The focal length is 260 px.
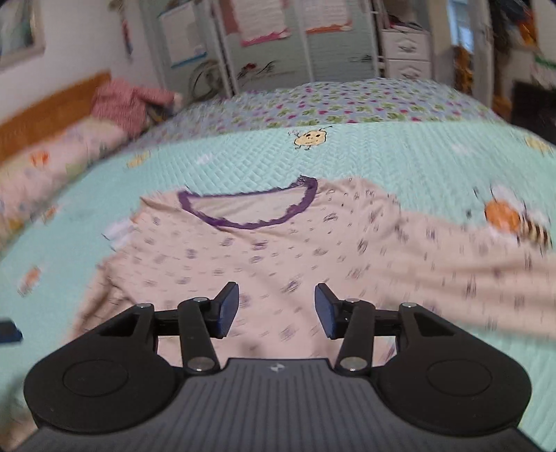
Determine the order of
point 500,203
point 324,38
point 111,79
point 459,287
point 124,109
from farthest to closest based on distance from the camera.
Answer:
point 324,38 > point 111,79 > point 124,109 > point 500,203 > point 459,287

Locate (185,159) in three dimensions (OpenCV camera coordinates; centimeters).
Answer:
(-24.6, -17.6, 63.4)

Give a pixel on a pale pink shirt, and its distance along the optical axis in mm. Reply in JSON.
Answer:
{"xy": [264, 257], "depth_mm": 279}

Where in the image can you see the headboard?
(52, 108)

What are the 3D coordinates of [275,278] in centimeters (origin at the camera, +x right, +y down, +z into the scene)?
(-0.4, 5.1, 25.1)

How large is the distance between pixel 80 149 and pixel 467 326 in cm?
126.4

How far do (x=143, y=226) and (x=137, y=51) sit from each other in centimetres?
235.6

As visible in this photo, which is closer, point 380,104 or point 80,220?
point 80,220

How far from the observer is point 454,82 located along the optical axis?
2850mm

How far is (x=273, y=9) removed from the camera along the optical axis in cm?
152.5

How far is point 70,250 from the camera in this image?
40.5 cm

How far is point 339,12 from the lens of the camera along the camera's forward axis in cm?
145.4

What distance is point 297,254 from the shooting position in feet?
0.898

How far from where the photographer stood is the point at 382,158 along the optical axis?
42.5cm

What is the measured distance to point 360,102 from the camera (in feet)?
2.463

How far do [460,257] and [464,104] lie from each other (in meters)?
0.749

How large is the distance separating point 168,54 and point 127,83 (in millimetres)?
1164

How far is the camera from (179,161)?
2.091 ft

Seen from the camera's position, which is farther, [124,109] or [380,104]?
[124,109]
